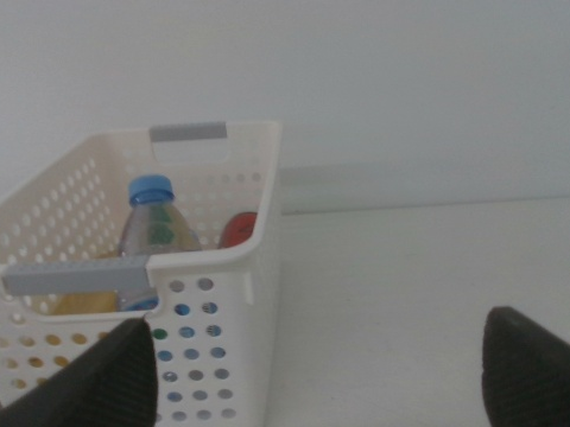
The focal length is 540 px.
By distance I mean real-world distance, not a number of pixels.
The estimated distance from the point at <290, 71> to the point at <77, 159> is 0.244m.
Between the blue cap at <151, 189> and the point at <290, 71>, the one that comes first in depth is the blue cap at <151, 189>.
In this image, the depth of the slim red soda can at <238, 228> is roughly 0.481m.
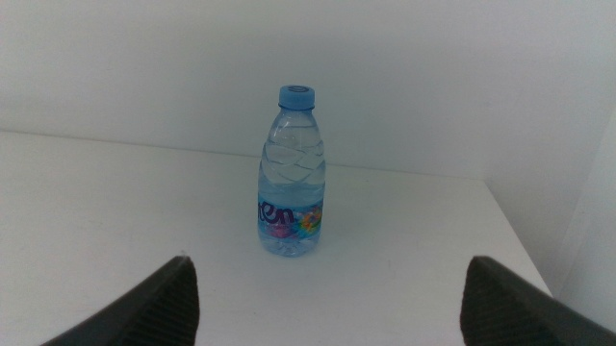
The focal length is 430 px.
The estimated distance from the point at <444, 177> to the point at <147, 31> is 0.480m.
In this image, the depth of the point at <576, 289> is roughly 0.639m.
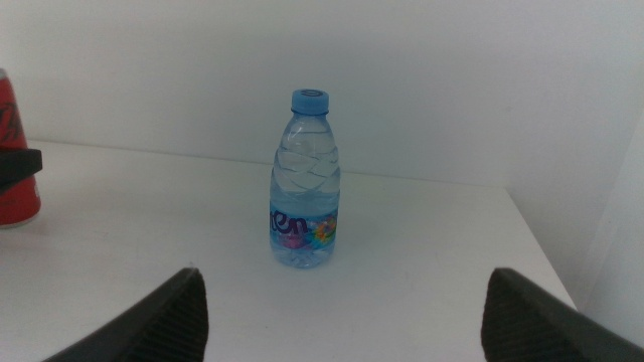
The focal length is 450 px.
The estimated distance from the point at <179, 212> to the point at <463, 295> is 0.317m.
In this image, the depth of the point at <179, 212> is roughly 0.519m.
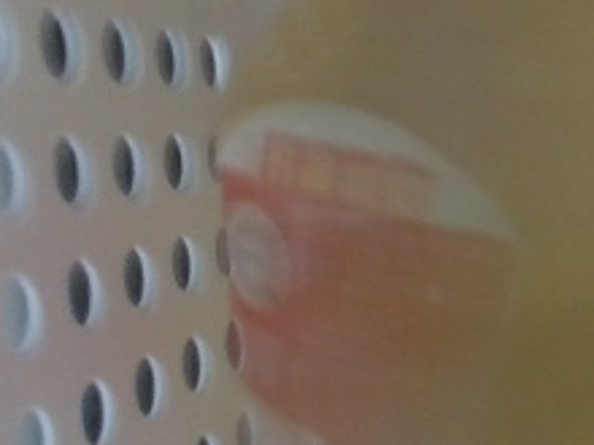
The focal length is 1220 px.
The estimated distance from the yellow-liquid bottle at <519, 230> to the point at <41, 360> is 0.080m.
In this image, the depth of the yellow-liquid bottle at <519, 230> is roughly 0.193m.
